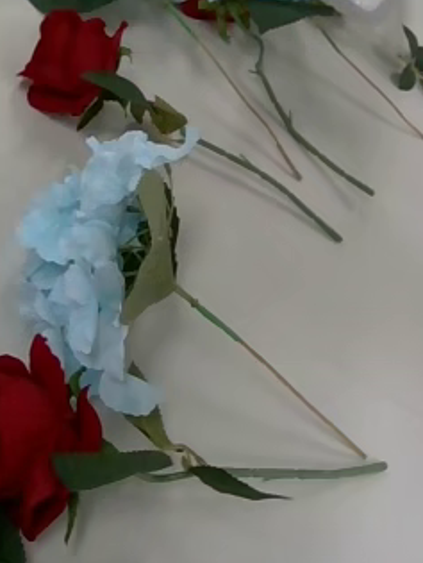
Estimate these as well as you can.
### What's the distance to the spot at x=161, y=54 from the camera position in mm? Number only.
630

### The spot at x=240, y=547 — depth in mm? Number only.
438

### How much further from the lens than the spot at x=236, y=547 is the spot at x=377, y=183 in mm? Number only.
264

### Checking: how far is the spot at x=263, y=270 from my camera right now in mm? Number only.
559

### Estimate the camera's range to the spot at x=259, y=256. In mm, please. Number only.
565

### Give the depth of the spot at x=323, y=538 relative to the camera. In mm, please. Number only.
472

